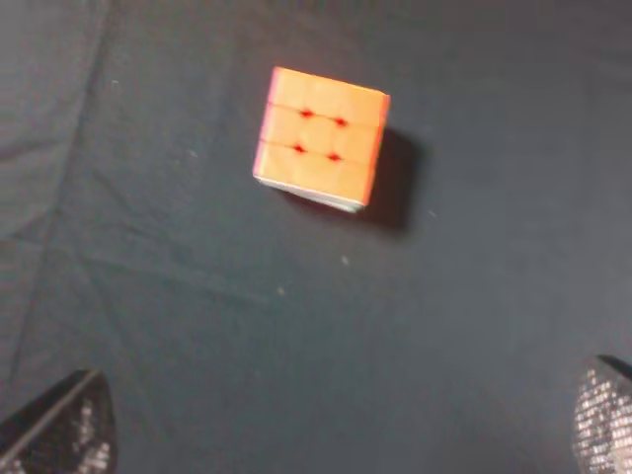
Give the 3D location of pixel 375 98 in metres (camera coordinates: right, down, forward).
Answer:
(0.029, -0.070, 0.301)

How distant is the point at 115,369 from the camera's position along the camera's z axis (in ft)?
1.170

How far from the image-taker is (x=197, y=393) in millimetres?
357

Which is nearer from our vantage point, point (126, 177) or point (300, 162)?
point (300, 162)

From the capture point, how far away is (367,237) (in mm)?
360

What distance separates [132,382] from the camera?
0.357 m

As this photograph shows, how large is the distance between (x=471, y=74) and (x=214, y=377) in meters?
0.238

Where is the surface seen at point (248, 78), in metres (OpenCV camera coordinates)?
(-0.042, -0.096, 0.364)

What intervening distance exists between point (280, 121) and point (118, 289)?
0.476 ft

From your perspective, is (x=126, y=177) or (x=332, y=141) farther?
(x=126, y=177)

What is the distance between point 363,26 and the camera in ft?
1.201

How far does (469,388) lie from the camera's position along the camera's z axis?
359mm

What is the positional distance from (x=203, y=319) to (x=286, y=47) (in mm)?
171

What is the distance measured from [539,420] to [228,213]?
0.221m

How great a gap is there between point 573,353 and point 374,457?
0.133m

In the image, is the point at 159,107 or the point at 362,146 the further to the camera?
the point at 159,107

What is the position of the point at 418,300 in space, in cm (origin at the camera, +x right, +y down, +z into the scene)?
(6.0, 3.8, 36.0)

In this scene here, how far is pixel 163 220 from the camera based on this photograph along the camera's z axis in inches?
14.17

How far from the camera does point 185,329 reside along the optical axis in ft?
1.175

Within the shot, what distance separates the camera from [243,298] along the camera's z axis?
35.9 cm
